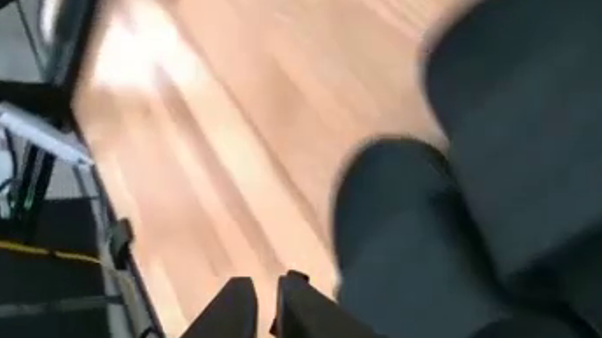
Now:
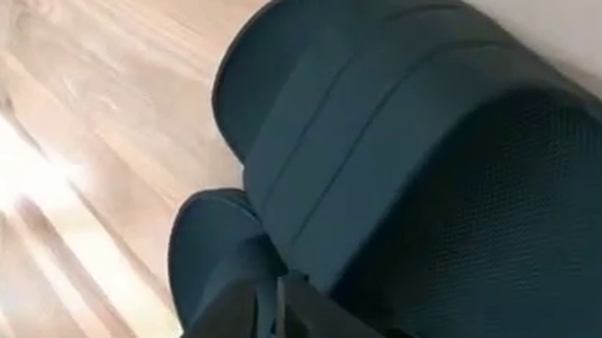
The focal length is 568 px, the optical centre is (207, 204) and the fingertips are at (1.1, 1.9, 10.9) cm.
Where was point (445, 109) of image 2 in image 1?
out of view
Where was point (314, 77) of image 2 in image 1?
[560, 68]
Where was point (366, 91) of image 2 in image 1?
out of view
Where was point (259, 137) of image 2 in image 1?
[476, 112]
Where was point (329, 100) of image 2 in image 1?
[576, 97]
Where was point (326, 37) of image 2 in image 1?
[582, 29]
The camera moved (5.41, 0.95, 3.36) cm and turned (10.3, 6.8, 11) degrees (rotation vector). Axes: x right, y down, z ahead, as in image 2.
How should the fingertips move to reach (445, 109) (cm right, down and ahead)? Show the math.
In image 1: out of view, so can't triangulate
Depth: about 13.9 cm
Right of the camera = (x - centre x) * depth / focal length = (445 - 207) * 13.9 / 568 = 5.8 cm
Down from the camera = (y - centre y) * depth / focal length = (109 - 204) * 13.9 / 568 = -2.3 cm
Offset = (right, down, depth) - fingertips = (5.8, -2.3, 13.9) - (1.1, 1.9, 10.9) = (4.7, -4.2, 3.0) cm
Between the fingers? no
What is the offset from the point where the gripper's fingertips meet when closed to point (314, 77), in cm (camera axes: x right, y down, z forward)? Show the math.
In image 1: (560, 68)
Lens distortion: small
Without the rotation = (560, 68) rotated by (-10.3, -6.8, -11) degrees = (443, 125)
Disparity in x = 443 - 314 = 129 px
Pixels from centre = 443 - 207 = 236 px
Depth = (focal length * move right - pixels from centre * move ahead) / disparity = (568 * 5.41 - 236 * 3.36) / 129 = (3072.88 - 792.96) / 129 = 2279.92 / 129 = 17.7 cm
Right of the camera = (x - centre x) * depth / focal length = (314 - 207) * 17.7 / 568 = 3.3 cm
Down from the camera = (y - centre y) * depth / focal length = (77 - 204) * 17.7 / 568 = -4.0 cm
Offset = (right, down, depth) - fingertips = (3.3, -4.0, 17.7) - (1.1, 1.9, 10.9) = (2.2, -5.9, 6.8) cm
Between the fingers? no
